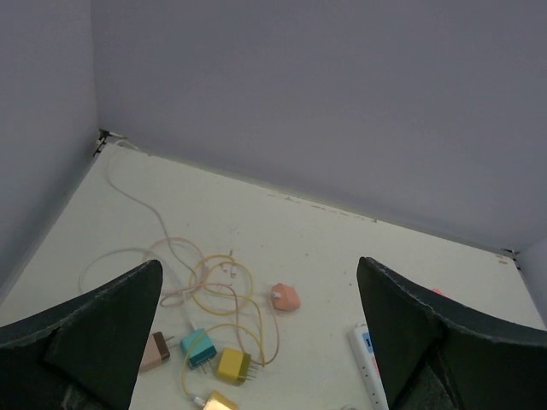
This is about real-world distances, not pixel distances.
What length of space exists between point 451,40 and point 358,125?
21.6 cm

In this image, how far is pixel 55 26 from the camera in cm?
48.3

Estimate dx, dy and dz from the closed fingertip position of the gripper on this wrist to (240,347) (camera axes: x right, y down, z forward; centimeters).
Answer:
(-5.4, 20.2, 39.0)

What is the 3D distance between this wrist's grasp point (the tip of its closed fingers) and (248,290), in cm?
47.7

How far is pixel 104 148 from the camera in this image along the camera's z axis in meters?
0.70

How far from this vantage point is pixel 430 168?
758 millimetres

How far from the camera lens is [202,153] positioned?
0.77 meters

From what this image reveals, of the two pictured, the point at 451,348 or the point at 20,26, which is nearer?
the point at 451,348

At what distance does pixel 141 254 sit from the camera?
58.1 cm

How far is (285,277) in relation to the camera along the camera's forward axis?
0.65m

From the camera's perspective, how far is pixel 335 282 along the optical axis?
2.240 ft

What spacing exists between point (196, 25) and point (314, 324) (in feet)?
1.86

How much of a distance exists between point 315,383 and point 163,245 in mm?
355

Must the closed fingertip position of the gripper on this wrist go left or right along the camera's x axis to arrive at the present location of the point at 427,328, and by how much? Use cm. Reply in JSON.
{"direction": "right", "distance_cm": 4.5}

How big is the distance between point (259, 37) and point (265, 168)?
297 millimetres

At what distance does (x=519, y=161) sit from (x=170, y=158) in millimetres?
782

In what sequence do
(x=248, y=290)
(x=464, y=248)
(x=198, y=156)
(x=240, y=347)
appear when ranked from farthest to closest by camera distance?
(x=464, y=248) > (x=198, y=156) > (x=248, y=290) > (x=240, y=347)

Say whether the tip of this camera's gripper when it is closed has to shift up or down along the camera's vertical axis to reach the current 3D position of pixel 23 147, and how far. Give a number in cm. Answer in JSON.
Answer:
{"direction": "up", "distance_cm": 11.4}

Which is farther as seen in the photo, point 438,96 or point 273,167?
point 273,167

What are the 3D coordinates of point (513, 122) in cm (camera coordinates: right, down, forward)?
(46.9, -17.1, 66.0)

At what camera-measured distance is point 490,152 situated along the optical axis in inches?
28.19

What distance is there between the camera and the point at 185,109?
0.69 m

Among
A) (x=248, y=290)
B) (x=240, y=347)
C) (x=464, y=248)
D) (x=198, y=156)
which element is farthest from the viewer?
(x=464, y=248)

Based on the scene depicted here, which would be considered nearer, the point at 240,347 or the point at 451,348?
the point at 451,348

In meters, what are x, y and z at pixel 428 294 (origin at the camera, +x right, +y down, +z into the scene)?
(0.045, 0.026, 0.099)

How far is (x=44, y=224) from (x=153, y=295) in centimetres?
57.2

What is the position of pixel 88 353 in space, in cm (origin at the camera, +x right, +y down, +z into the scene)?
(-5.2, 3.9, 8.9)
